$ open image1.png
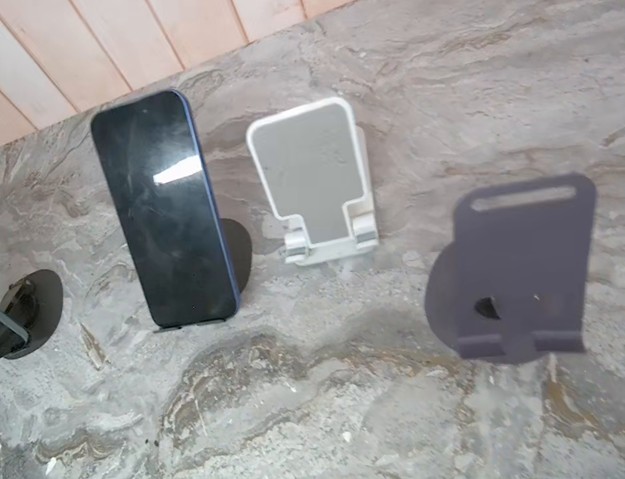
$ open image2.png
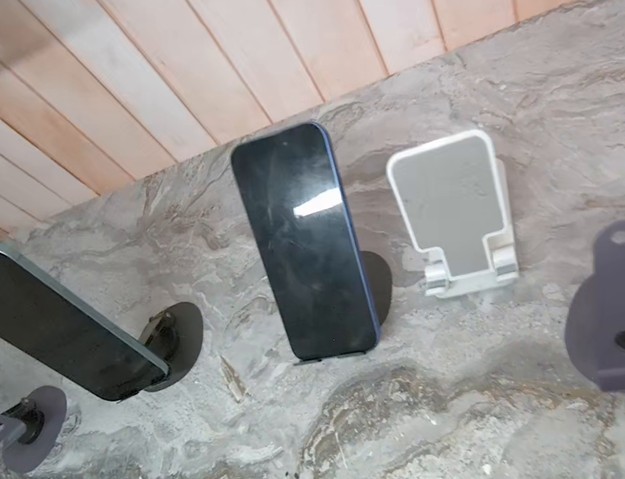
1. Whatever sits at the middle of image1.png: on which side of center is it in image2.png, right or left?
right
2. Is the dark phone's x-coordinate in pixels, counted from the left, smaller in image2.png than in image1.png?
no
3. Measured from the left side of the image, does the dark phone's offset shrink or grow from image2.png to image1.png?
shrink
